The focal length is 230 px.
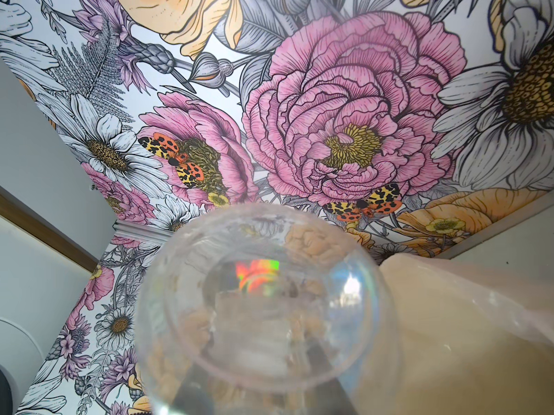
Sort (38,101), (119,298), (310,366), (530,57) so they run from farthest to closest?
1. (119,298)
2. (38,101)
3. (530,57)
4. (310,366)

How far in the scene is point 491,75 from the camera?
1.008 ft

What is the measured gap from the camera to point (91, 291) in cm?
66.3

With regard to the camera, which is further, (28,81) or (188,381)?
(28,81)

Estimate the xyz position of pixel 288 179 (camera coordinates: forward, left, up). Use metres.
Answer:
(0.492, -0.021, 0.053)

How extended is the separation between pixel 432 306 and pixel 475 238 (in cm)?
32.1

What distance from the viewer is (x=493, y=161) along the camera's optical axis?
389mm

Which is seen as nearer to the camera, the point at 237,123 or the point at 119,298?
the point at 237,123

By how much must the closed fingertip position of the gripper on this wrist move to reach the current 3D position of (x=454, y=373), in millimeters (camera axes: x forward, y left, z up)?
(186, -210, -124)

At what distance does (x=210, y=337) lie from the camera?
0.214 m

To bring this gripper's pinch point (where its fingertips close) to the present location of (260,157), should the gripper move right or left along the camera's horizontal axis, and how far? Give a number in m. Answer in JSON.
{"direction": "left", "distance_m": 0.027}

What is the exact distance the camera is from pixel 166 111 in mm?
411

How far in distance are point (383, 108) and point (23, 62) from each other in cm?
61.0

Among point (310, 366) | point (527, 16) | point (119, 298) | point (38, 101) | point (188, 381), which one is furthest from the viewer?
point (119, 298)

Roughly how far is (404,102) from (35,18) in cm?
54.7

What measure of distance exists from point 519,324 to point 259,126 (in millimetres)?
367

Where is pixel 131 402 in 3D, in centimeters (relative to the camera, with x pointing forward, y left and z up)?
(56.2, 38.6, -47.9)

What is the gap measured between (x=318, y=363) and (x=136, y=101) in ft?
1.595

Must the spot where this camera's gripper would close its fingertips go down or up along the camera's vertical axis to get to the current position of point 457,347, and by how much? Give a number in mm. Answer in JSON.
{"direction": "down", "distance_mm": 96}

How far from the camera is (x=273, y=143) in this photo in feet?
1.403

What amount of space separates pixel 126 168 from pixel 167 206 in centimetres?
14.8

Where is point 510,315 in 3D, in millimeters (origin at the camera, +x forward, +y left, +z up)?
(142, -131, -57)

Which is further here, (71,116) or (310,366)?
(71,116)

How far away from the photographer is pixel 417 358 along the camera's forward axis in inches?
11.16

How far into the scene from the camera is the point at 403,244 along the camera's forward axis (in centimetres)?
60.3

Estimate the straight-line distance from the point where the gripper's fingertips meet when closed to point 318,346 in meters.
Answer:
0.136

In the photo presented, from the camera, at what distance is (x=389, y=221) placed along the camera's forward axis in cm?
54.4
